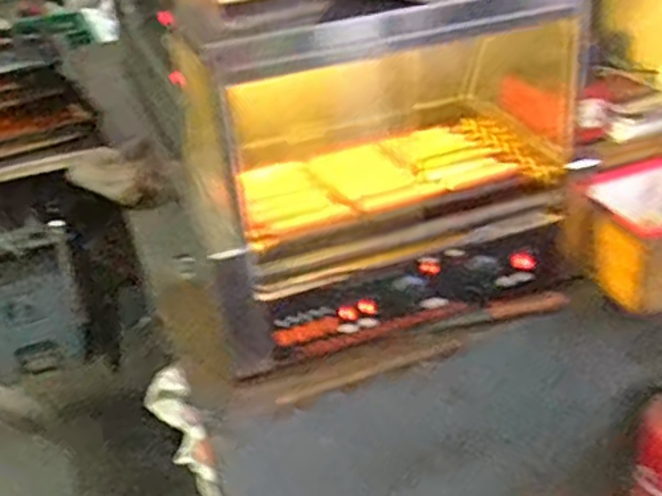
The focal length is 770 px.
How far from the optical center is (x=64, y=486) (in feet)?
7.377

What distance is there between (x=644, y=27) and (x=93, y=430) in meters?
1.777

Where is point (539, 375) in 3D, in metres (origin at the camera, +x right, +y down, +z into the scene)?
(0.347, 0.213, 1.289)

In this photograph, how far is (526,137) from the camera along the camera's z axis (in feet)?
4.051

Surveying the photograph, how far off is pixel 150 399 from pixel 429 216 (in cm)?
97.3

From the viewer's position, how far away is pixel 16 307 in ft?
7.003

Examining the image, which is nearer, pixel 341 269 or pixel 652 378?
pixel 341 269

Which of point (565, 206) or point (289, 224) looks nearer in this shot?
point (289, 224)

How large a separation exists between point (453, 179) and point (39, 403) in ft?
5.128

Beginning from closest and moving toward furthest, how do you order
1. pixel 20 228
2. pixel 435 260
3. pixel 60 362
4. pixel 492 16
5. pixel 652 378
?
pixel 492 16 → pixel 435 260 → pixel 652 378 → pixel 20 228 → pixel 60 362

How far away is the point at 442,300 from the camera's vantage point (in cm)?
118.0

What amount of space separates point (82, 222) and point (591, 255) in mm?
1337

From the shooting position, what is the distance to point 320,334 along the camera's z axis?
3.623 ft

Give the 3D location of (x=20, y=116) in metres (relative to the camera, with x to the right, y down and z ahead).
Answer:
(-0.806, -0.343, 1.991)

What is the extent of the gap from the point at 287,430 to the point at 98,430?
123.8 centimetres

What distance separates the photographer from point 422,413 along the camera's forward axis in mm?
1230

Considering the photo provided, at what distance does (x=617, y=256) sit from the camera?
1146 millimetres

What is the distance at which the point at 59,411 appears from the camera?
7.325 feet

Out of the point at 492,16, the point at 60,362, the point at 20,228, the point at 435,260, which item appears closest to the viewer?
the point at 492,16

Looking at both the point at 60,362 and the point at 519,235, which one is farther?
the point at 60,362

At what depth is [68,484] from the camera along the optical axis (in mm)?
2249

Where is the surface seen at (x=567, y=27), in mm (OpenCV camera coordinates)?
(314, -294, 1020)

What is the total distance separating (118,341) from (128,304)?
4.70 inches
